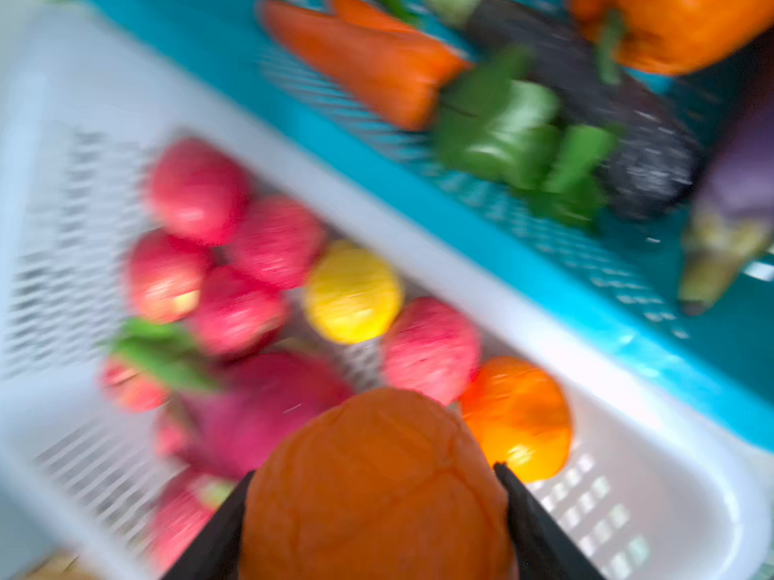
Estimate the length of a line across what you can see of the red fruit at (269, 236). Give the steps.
Real span ≈ 4.5 cm
Edges: (242, 223), (315, 260)
Span in the image = √((315 − 242)² + (260 − 223)²) = 82 px
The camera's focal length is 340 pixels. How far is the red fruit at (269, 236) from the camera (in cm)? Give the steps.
Distance from the camera = focal length × real span ÷ span in the image = 340 × 4.5 ÷ 82 = 18.7 cm
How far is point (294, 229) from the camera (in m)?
0.19
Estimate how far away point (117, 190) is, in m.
0.21
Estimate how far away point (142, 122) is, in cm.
19.6
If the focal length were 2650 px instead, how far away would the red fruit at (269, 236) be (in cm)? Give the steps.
Distance from the camera = focal length × real span ÷ span in the image = 2650 × 4.5 ÷ 82 = 145.4 cm
